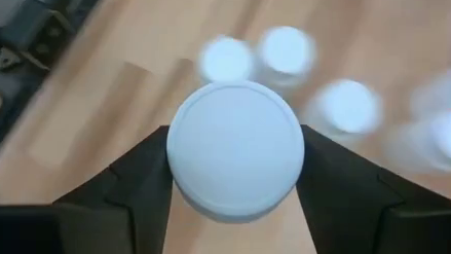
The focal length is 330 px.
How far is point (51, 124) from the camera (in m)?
0.286
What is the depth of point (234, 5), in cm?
32.0
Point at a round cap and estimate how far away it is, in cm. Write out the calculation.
Location: (235, 135)
Edges: (235, 82), (235, 221)
Size in the image = 221 - 82 = 139 px
Real size ≈ 3.5 cm
Distance = focal length * real size / size in the image = 330 * 3.5 / 139 = 8.3 cm
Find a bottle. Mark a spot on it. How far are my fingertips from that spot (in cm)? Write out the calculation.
Where the fingertips would meet: at (235, 137), depth ≈ 10.9 cm
Bottle: at (286, 49), depth ≈ 22.8 cm
Forward = object depth - fingertip depth = 22.8 - 10.9 = 11.9 cm
Right of the fingertips ≈ 4.6 cm
Down from the fingertips ≈ -4.0 cm
Straight-line distance = sqrt(forward^2 + right^2 + down^2) = sqrt(11.9^2 + 4.6^2 + (-4.0)^2) = 13.4 cm
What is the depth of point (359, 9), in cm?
31.6
